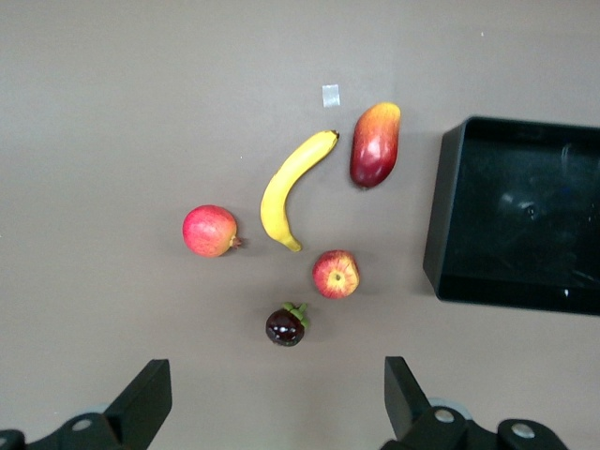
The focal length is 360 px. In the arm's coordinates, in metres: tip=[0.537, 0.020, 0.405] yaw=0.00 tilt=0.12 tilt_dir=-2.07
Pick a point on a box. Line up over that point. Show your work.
Box: pixel (441, 244)
Spot straight below the gripper: (311, 218)
Offset right in the picture ≈ 0.172 m
Offset up in the picture ≈ -0.021 m
Picture right, in the arm's axes = (cos(yaw), sin(yaw)) = (cos(0.00), sin(0.00)) = (1.000, 0.000)
Picture up, in the arm's axes = (-sin(yaw), cos(yaw)) = (0.000, 1.000)
Move = offset right × picture right + offset up × picture up = 0.172 × (1.000, 0.000) + (-0.021) × (0.000, 1.000) = (0.172, -0.021) m
Goal = tip + move = (0.537, 0.020) + (0.172, -0.021) = (0.709, -0.001) m
Distance to move = √(0.172² + (-0.021)²) = 0.173 m
Lined up to begin with (within 0.02 m)? 0.173 ≥ 0.02, so no
